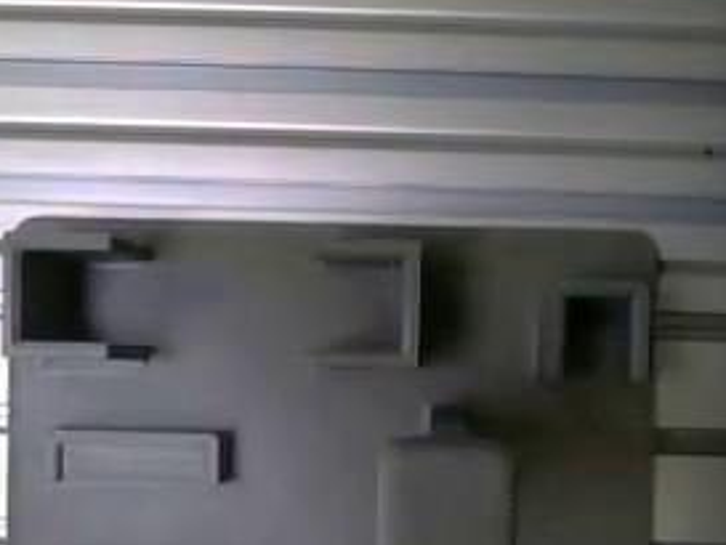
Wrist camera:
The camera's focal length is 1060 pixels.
What distance is point (301, 325) from the camera at? Report lengths in centimetres. 35.6 cm
What's the camera's distance to point (493, 17)? Report lengths in centimetres. 36.6 cm
How much distance separates the camera from point (503, 400)? Report lengths in centimetres. 34.9 cm
Range to point (522, 259)? Report lengths in centimetres. 35.3 cm
need distance point (503, 400) to point (301, 325)
Report lengths in centimetres. 7.2 cm
From the camera's point of view, is point (392, 142) more than 50 cm away? Reply YES or NO. NO
the depth at point (187, 389)? Report lengths in centimetres. 35.8 cm
